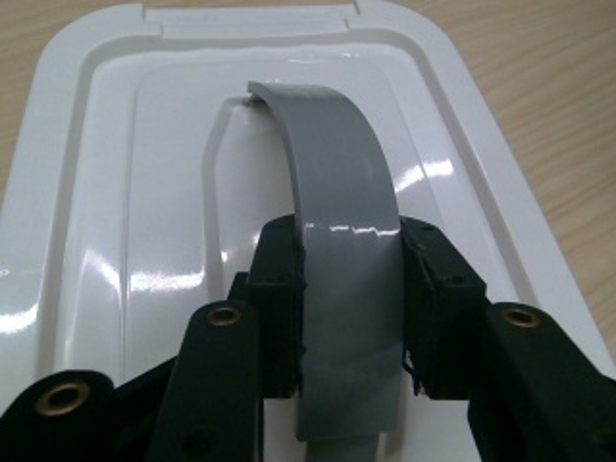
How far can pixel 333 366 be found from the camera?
0.094 meters

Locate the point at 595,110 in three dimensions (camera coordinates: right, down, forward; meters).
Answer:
(0.177, -0.074, 0.252)

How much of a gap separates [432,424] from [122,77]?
234 millimetres

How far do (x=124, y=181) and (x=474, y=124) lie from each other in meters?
0.185

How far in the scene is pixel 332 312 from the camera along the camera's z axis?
9.3 cm

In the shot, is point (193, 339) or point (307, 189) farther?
point (307, 189)

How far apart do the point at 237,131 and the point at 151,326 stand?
10.9 cm

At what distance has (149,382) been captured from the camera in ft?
0.221

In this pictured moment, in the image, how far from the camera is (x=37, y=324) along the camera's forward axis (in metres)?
0.160

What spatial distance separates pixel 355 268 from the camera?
9.4 cm

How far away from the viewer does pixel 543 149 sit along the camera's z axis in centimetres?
23.6

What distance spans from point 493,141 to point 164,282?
0.181 m

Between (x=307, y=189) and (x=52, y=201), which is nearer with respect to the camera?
(x=307, y=189)

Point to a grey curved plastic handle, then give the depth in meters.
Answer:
(343, 231), 0.096 meters

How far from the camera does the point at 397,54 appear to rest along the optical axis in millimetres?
257

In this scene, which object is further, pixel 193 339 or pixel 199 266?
pixel 199 266

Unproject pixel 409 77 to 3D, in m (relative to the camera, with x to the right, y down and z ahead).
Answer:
(0.060, -0.091, 0.248)

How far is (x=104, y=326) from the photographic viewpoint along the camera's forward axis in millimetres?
172
